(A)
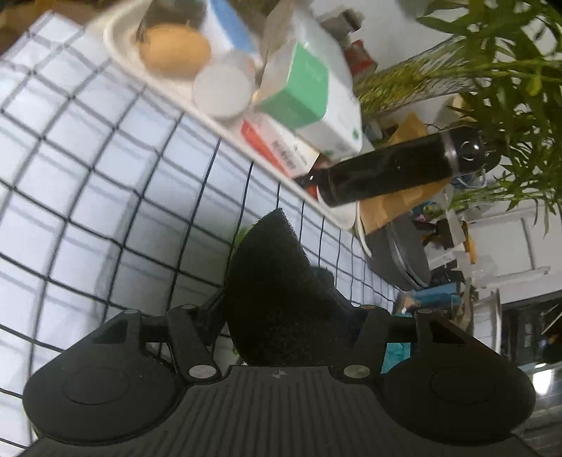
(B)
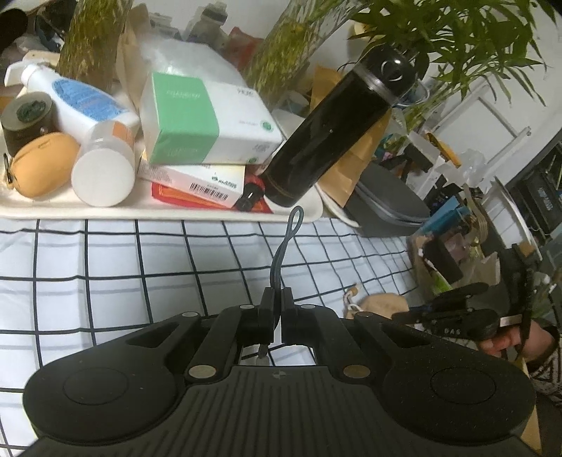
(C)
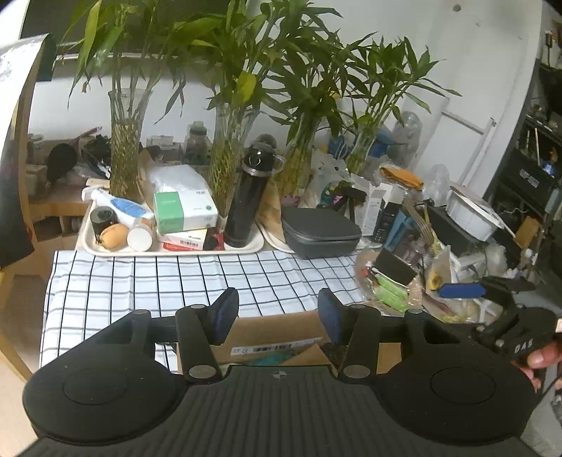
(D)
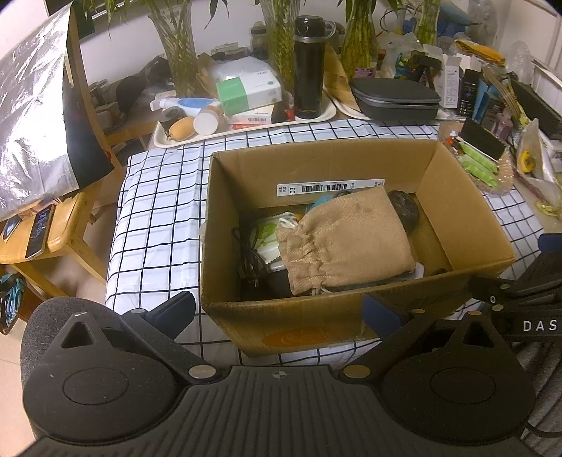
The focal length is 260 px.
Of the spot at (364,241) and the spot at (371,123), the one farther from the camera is the spot at (371,123).
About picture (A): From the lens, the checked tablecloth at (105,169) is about 5.9 in away.
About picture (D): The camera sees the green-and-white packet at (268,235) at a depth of 10.8 in.
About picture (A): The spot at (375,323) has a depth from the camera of 3.5 in.
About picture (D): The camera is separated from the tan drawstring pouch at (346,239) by 9.4 in.
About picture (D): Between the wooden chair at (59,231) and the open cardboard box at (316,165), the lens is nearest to the open cardboard box.
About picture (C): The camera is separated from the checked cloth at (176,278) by 19.0 in.
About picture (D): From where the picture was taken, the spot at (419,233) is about 12.1 in away.
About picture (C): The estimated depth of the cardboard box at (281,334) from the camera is 11.8 in.
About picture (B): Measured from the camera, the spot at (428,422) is 1.5 in away.
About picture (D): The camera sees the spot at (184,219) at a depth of 16.2 in.
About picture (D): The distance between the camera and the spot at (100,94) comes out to 31.7 in.
